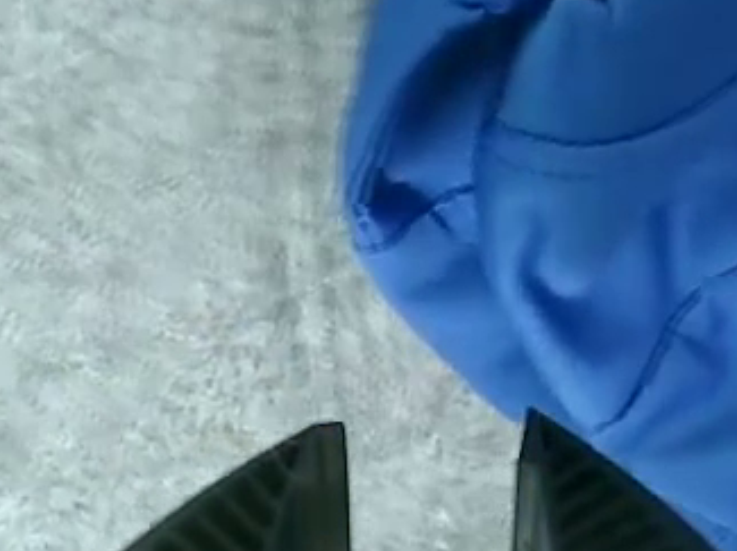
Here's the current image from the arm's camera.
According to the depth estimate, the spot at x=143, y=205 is 7.0 inches from the camera.
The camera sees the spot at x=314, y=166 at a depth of 6.8 inches.
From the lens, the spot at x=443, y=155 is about 6.7 inches away.
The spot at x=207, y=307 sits 7.2 inches from the camera.
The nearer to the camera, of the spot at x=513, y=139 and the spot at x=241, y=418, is the spot at x=513, y=139.
